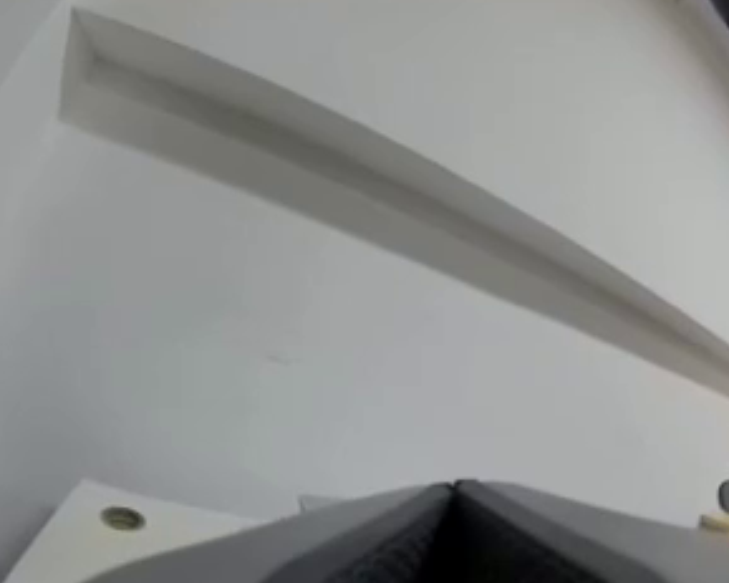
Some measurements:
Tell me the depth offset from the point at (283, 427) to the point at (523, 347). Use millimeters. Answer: Approx. 152 mm.
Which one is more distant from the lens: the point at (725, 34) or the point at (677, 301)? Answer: The point at (725, 34).
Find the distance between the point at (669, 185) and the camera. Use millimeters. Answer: Approx. 895 mm.
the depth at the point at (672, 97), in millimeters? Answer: Approx. 953 mm.
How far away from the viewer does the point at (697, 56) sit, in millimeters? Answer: Approx. 1075 mm.
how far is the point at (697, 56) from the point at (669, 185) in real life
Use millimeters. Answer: Approx. 841 mm.
